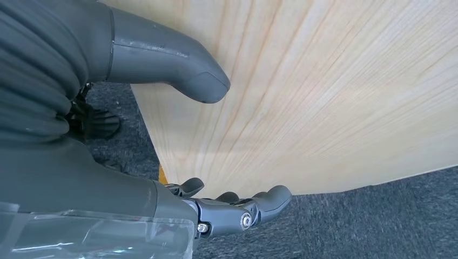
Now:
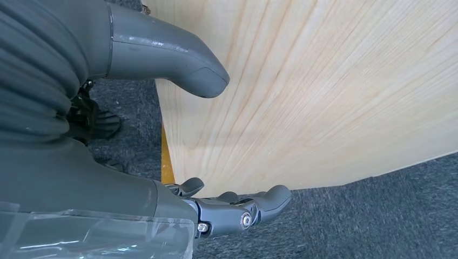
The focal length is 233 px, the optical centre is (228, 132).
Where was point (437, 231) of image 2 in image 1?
[437, 241]
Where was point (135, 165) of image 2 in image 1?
[133, 166]
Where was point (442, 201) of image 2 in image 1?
[443, 211]
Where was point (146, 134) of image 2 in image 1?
[145, 135]
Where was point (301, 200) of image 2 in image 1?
[298, 206]
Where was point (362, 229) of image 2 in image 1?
[359, 237]
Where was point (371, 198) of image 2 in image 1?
[370, 206]
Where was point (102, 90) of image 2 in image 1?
[102, 90]
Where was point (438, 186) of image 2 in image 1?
[440, 196]
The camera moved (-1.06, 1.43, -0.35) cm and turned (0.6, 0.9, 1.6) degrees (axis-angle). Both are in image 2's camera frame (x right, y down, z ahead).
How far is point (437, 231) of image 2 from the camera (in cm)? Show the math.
Same point in image 1: (437, 241)
Lens distortion: small
With the camera's turn undone = (437, 241) rotated by (-0.6, -0.9, -1.6) degrees = (434, 237)
Shift in y = 237 - 231 = 6 px, too small to triangulate
Depth by eye ≈ 59.9 cm
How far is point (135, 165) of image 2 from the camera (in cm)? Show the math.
Same point in image 1: (133, 166)
Lens distortion: small
With the camera's turn undone = (133, 166) rotated by (-0.6, -0.9, -1.6) degrees = (130, 171)
Shift in y = 171 - 165 = 6 px, too small to triangulate
Depth by eye ≈ 53.2 cm
